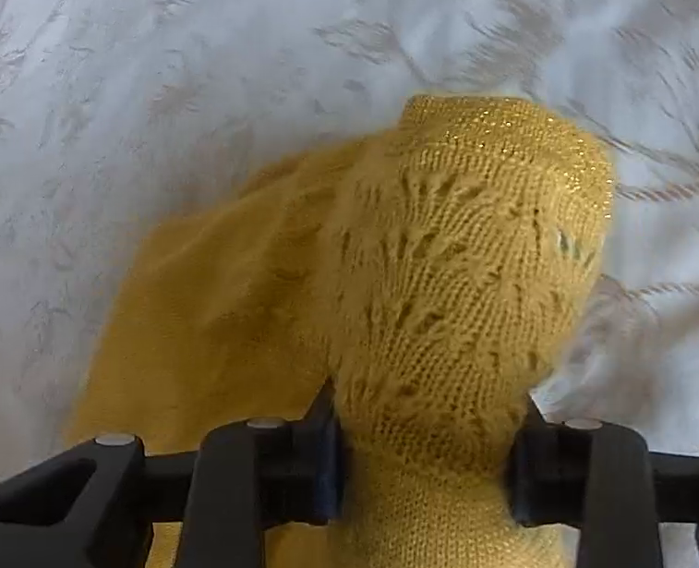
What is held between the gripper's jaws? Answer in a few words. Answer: A yellow knitted garment
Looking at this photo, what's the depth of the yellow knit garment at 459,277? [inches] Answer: It's 4.4 inches away.
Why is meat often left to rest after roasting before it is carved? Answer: Resting helps the meat keep more of its juices when it is cut.
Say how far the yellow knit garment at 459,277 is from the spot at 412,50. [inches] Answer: roughly 5.3 inches
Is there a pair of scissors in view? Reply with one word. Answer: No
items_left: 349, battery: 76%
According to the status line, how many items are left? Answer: There are 349 items left.
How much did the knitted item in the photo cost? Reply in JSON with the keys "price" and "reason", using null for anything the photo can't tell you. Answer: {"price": null, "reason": "The photo does not show what it cost."}
